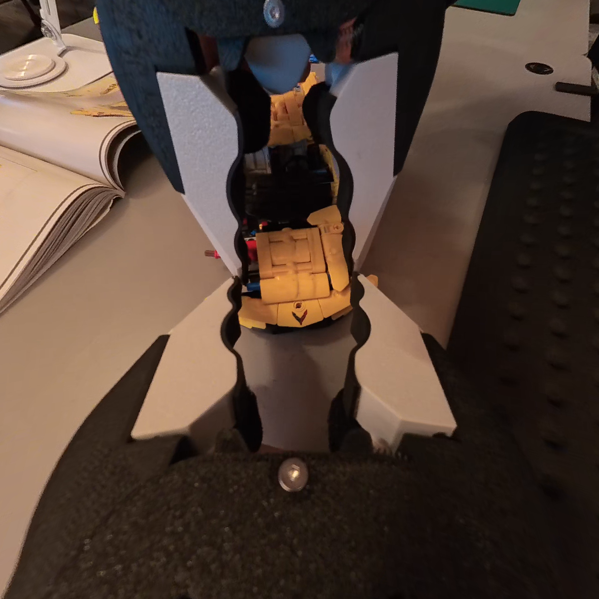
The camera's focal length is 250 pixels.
**Question:** Give me the range from the camera to point (21, 399).
(A) 7.4 centimetres
(B) 31.7 centimetres
(C) 65.7 centimetres
(D) 15.3 centimetres
**Answer:** D

**Question:** In this photo, does point (506, 309) lie less than 9.6 centimetres from the point the shot was taken from?
(A) No
(B) Yes
**Answer:** A

**Question:** nearer the camera? point (300, 342) or point (104, 570)
(A) point (300, 342)
(B) point (104, 570)
**Answer:** B

**Question:** Estimate the distance between the camera and point (260, 70).
(A) 9.6 centimetres
(B) 18.3 centimetres
**Answer:** A

**Question:** Any idea how far point (21, 399) is from point (476, 153)?
(A) 42.5 centimetres
(B) 61.5 centimetres
**Answer:** A

